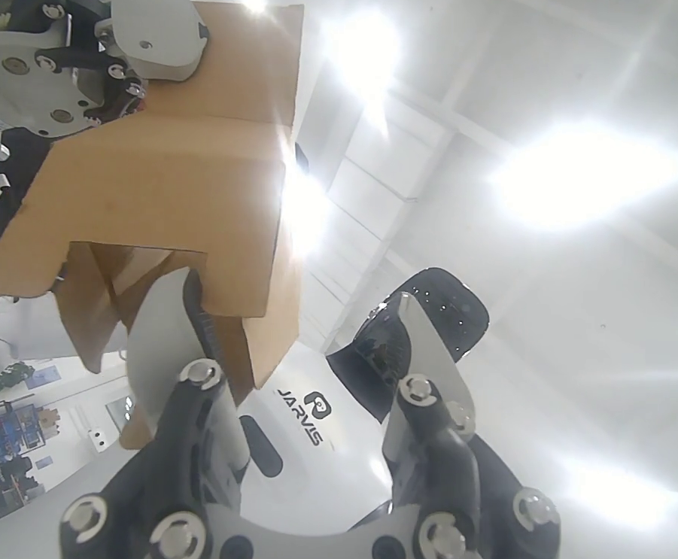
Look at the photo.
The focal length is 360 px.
the surface at (73, 216) depth value: 0.12 m
the surface at (25, 265) depth value: 0.12 m
the surface at (466, 337) depth value: 0.56 m
the surface at (597, 414) depth value: 3.59 m
the surface at (509, 418) depth value: 4.20 m
the surface at (615, 233) depth value: 3.56 m
